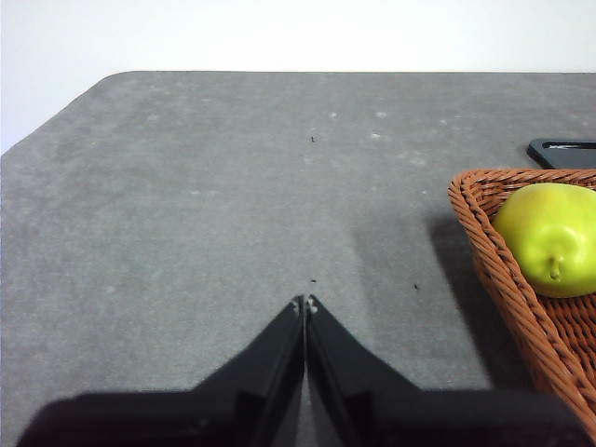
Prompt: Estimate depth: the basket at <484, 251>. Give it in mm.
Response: Depth: 236 mm.

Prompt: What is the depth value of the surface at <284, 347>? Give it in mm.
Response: The depth is 95 mm.

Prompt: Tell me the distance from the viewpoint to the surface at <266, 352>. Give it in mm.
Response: About 93 mm.

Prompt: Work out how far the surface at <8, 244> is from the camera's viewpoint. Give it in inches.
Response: Depth: 13.3 in.

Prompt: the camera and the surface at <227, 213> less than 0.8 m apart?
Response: Yes.

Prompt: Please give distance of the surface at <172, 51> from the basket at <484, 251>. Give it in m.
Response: It comes to 0.649 m.

